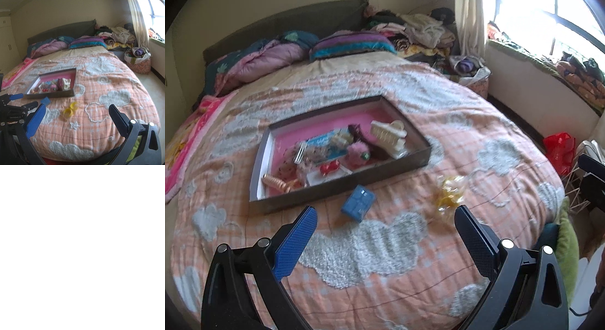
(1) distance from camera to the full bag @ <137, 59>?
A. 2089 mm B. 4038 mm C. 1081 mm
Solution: C. 1081 mm
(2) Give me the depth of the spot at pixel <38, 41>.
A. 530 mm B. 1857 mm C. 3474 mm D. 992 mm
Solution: B. 1857 mm
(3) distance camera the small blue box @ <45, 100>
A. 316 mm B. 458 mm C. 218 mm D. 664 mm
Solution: A. 316 mm
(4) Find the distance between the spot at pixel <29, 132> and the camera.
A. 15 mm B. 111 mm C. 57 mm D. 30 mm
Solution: C. 57 mm
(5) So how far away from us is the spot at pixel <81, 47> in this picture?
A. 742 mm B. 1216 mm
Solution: B. 1216 mm
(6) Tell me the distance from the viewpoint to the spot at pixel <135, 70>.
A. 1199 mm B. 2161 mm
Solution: A. 1199 mm
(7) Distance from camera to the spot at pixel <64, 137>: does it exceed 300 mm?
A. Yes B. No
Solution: B. No
